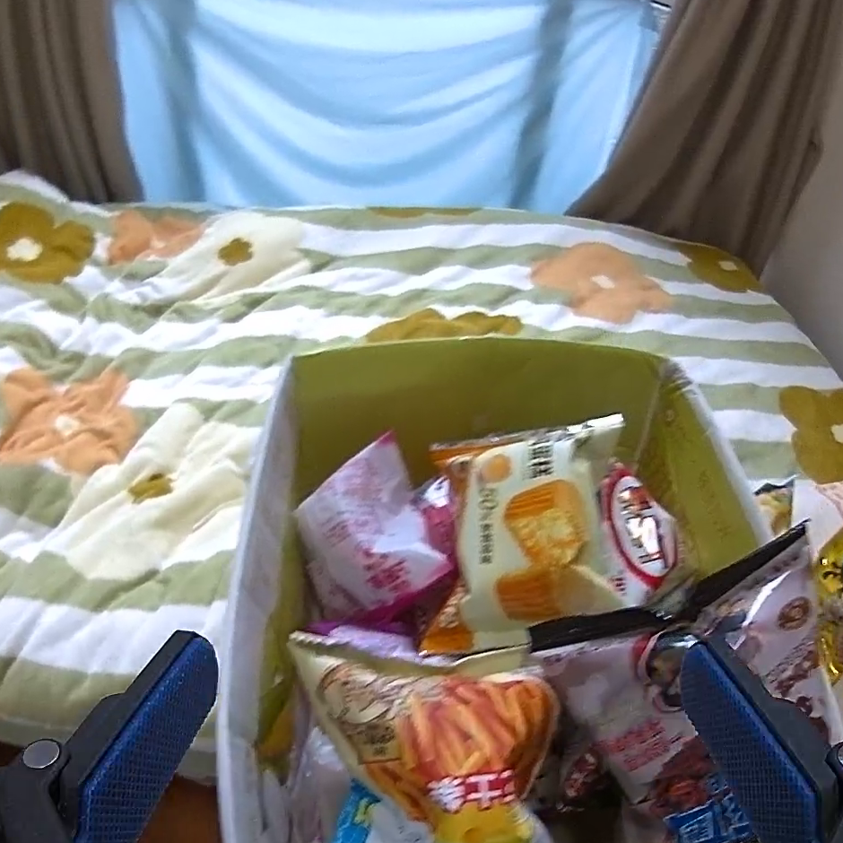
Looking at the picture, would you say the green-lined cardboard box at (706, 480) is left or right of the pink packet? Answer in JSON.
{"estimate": "right"}
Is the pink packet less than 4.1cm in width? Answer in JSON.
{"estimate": false}
